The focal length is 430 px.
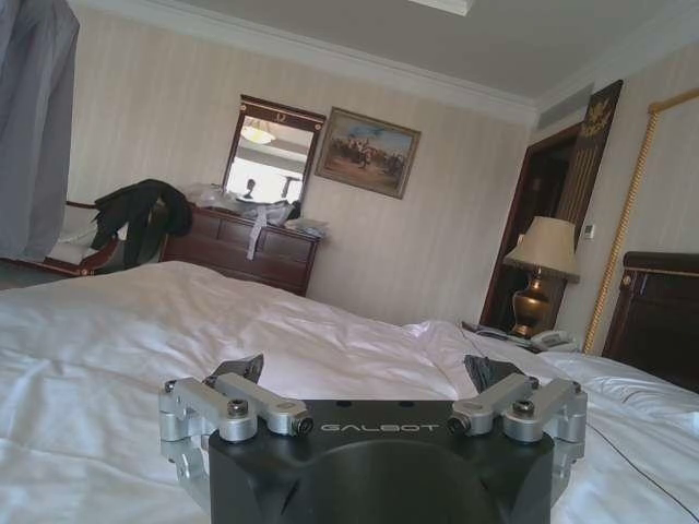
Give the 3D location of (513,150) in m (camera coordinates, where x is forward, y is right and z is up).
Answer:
(3.838, 1.528, 1.039)

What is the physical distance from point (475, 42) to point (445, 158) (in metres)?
1.004

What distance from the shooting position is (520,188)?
12.273ft

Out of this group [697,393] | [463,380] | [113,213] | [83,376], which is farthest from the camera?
[113,213]

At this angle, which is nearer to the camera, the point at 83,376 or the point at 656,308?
the point at 83,376

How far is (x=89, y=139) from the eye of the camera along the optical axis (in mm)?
3710

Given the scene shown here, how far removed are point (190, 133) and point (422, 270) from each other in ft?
7.836

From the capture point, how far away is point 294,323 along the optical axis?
1.297 m

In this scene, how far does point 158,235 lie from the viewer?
3241 mm

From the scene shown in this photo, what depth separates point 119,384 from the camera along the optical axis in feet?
2.028

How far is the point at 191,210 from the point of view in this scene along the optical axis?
129.60 inches

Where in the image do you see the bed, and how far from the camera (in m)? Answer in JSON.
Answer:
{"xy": [132, 328], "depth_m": 0.852}

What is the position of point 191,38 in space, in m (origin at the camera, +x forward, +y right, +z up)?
(3.691, -1.335, 1.977)

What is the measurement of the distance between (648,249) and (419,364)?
156.2 cm

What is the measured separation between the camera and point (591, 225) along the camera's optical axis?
2.568 metres

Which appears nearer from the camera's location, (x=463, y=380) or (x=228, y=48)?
(x=463, y=380)

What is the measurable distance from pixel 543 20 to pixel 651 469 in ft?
9.255

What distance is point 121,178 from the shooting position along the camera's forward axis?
12.257ft
